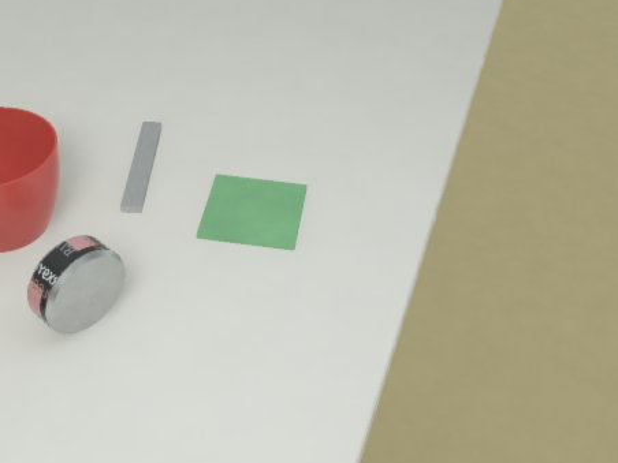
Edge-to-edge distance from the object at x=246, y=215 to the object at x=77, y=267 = 10.8 centimeters
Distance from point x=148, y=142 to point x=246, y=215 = 16.2 centimeters
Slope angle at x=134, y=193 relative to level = 0°
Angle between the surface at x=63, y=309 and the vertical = 0°
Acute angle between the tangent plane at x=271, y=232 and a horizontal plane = 0°
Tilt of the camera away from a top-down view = 48°
